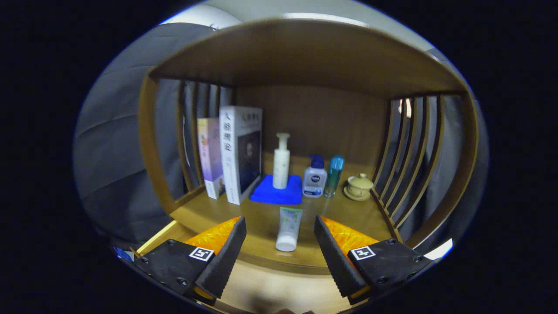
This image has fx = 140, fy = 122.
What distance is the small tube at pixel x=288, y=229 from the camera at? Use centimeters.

21.9 cm

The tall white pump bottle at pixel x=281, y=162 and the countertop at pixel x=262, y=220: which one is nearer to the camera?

the countertop

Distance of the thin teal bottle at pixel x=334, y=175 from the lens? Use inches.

14.1 in

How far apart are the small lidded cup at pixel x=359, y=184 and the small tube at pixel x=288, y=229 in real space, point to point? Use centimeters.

25.4 cm

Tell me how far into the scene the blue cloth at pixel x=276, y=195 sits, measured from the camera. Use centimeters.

36.0 cm

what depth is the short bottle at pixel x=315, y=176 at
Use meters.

0.357 m

